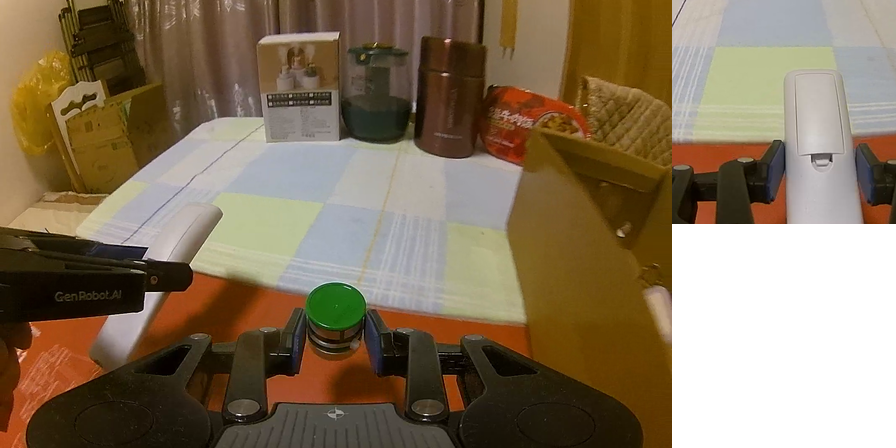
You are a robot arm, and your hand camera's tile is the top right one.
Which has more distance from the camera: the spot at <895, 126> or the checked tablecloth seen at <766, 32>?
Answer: the checked tablecloth seen at <766, 32>
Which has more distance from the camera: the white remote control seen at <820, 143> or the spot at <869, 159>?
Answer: the white remote control seen at <820, 143>
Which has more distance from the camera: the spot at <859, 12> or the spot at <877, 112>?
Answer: the spot at <859, 12>
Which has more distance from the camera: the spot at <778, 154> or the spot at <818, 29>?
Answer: the spot at <818, 29>
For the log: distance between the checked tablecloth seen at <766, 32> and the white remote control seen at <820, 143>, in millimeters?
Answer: 261 mm
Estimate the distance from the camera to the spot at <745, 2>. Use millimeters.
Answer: 427 mm
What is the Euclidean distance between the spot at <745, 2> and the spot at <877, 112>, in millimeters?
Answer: 267 mm
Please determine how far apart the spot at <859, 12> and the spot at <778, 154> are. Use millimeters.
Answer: 354 mm
